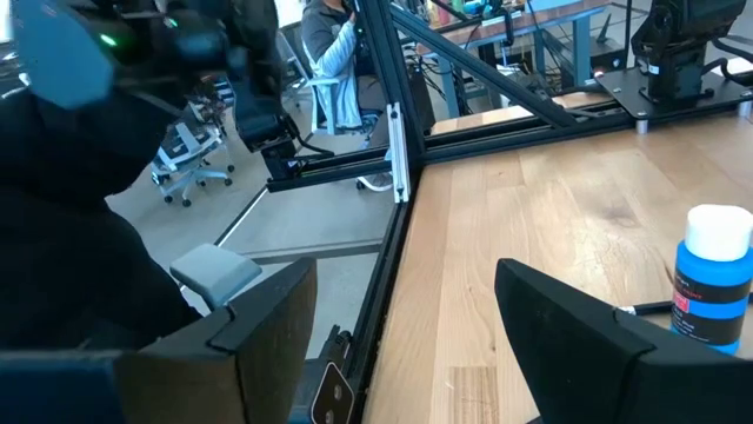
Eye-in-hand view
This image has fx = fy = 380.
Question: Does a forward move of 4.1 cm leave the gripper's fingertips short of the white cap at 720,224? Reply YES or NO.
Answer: YES

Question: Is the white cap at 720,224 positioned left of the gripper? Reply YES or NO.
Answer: NO

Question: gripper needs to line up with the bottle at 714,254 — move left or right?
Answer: right

